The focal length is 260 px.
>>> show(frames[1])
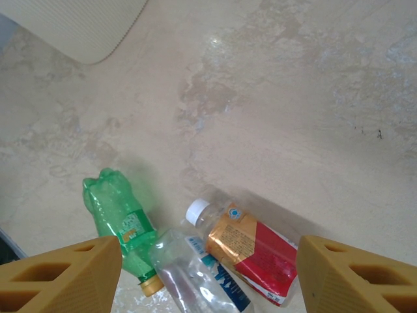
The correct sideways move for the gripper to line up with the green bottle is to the left.
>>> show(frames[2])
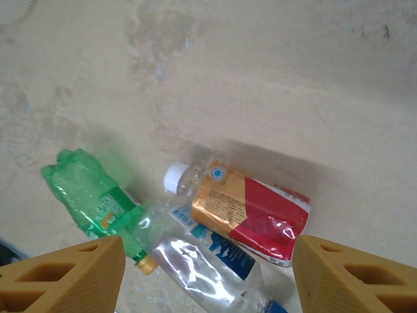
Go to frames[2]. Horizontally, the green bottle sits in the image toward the left.
